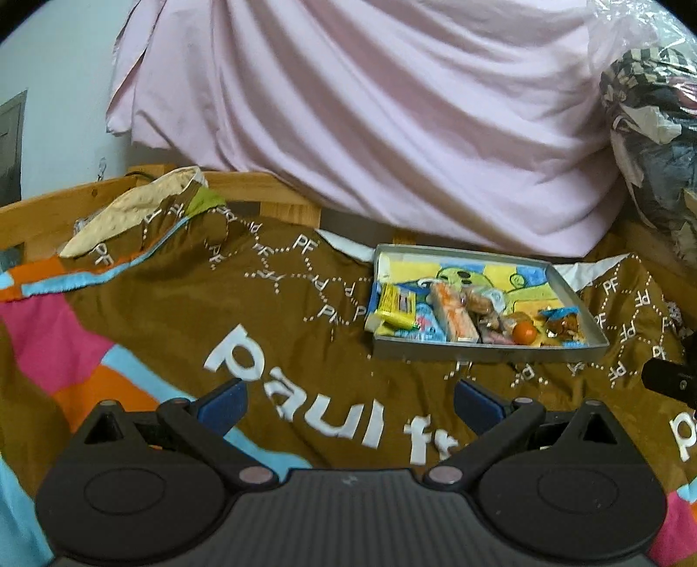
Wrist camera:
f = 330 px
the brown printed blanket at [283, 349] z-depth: 336 mm.
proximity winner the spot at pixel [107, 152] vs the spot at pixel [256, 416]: The spot at pixel [256, 416].
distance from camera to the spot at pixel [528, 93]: 506 mm.
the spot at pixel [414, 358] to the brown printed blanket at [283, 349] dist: 156 mm.
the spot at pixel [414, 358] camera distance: 383 mm.
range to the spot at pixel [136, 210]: 392 mm.
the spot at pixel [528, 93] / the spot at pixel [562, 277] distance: 402 mm.
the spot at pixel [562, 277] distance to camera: 510 mm.
